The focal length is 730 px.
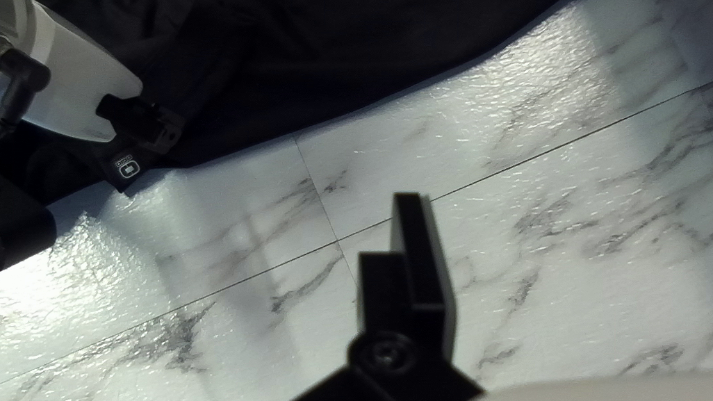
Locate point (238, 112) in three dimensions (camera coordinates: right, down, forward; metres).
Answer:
(-0.094, -0.070, 0.579)

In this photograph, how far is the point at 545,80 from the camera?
59.1cm

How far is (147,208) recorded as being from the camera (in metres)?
0.588

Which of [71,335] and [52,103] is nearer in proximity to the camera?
[52,103]

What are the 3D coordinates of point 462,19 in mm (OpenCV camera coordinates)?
(83, -143, 586)

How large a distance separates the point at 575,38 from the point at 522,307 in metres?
0.218

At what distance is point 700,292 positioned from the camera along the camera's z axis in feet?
1.852

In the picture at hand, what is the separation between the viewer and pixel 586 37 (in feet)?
1.949

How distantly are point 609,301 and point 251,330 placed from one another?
0.909 feet

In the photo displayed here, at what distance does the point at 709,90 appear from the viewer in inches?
23.01

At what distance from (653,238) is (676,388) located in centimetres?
52.8

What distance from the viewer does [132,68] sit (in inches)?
22.32

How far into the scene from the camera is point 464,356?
0.565 m

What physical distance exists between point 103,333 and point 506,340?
317 millimetres

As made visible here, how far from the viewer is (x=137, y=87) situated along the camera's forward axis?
1.511ft

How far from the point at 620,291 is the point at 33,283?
464 mm

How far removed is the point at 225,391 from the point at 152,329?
3.00 inches

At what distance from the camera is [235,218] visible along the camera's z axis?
0.585 meters

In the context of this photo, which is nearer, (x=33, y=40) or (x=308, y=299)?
(x=33, y=40)

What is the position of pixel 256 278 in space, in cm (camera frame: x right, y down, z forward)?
(-8.0, 6.2, 57.8)
